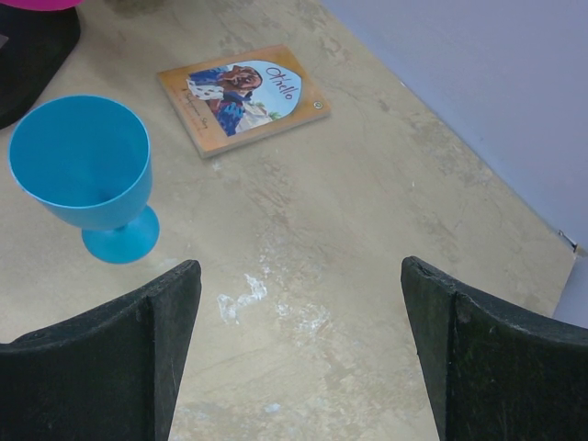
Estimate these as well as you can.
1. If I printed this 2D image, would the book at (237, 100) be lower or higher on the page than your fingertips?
higher
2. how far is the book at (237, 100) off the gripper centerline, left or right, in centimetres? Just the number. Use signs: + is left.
8.1
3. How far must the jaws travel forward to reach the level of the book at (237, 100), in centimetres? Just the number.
34.1
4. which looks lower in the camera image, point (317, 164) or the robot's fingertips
the robot's fingertips
